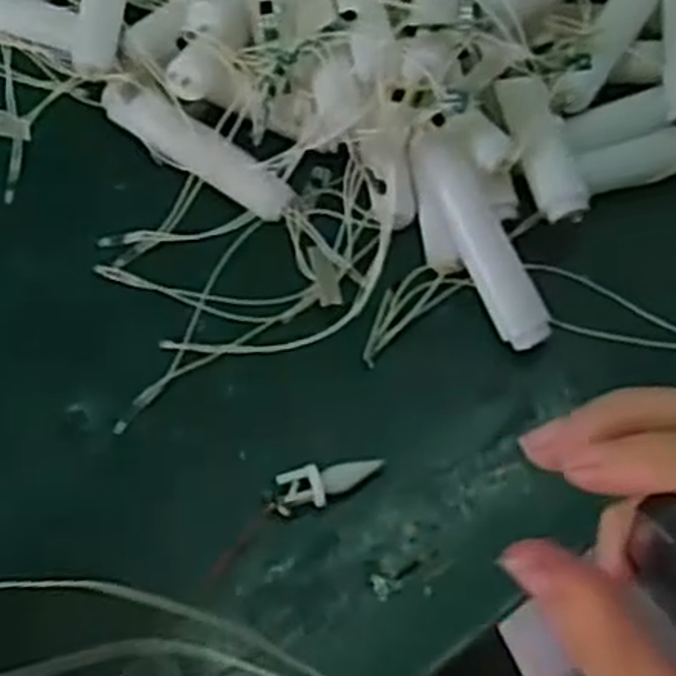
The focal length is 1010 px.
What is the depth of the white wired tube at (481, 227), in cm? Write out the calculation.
Edges: (423, 131), (536, 345)
Actual size ≈ 9.0 cm
Size in the image = sqrt((536 - 423)^2 + (345 - 131)^2) = 242 px
Depth = focal length * actual size / size in the image = 1010 * 9.0 / 242 = 37.6 cm
